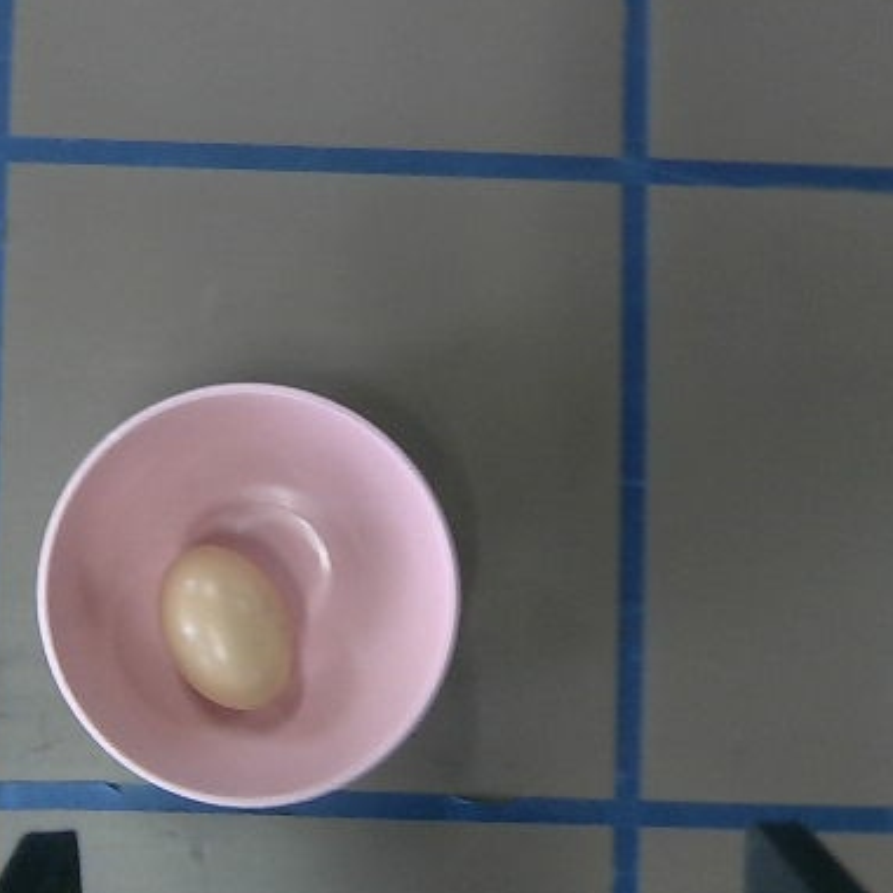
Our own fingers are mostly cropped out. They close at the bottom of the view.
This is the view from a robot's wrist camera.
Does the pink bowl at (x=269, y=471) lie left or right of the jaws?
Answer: left
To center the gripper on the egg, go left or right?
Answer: left
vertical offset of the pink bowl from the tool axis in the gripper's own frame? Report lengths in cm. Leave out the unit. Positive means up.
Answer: +2.9
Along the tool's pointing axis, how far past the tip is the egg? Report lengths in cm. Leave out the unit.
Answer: 21.1
